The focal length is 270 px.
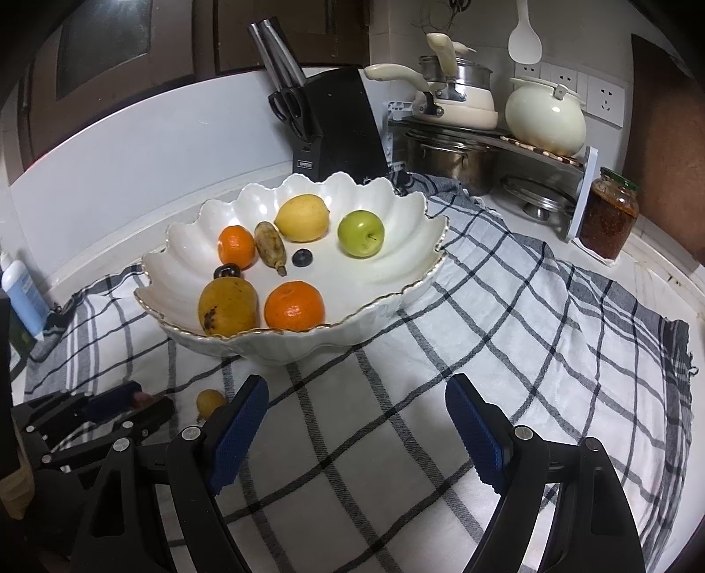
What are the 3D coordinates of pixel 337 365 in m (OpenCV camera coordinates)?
(-0.014, 0.046, 0.198)

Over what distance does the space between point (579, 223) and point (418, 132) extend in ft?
1.092

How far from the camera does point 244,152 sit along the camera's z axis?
1.269 feet

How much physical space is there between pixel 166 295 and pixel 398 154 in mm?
514

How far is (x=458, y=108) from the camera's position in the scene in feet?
1.187

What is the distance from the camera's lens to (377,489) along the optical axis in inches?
5.13

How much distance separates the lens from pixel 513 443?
66mm

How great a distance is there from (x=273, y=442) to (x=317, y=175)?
365mm

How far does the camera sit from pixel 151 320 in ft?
0.767

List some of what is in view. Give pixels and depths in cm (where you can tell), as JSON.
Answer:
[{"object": "jar", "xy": [610, 214]}, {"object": "blue bottle", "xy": [22, 295]}, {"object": "bowl", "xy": [422, 220], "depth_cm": 25.2}, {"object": "black knife block", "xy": [334, 128], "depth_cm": 34.3}, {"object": "cream kettle", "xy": [544, 117], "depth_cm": 28.0}, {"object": "checked cloth", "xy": [528, 352], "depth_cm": 19.6}]

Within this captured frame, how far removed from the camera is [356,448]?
151mm

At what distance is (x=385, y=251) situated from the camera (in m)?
0.283

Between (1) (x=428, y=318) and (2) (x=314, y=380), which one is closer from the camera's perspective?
(2) (x=314, y=380)

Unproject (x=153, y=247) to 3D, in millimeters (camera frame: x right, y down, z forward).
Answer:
(-330, -91, 347)

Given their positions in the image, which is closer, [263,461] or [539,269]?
[263,461]

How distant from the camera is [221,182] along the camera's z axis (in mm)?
392

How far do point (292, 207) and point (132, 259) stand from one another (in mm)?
298

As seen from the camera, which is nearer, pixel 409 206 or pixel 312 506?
pixel 312 506
